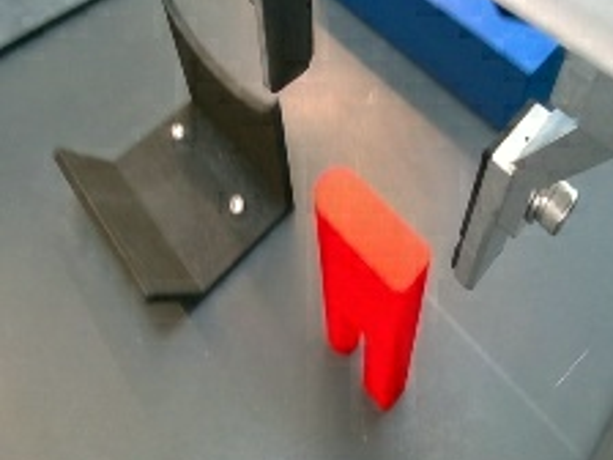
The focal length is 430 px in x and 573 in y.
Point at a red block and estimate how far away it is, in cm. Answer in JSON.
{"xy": [373, 266], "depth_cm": 16.2}
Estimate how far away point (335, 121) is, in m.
0.340
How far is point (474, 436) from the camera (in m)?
0.232
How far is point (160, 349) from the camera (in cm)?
25.9
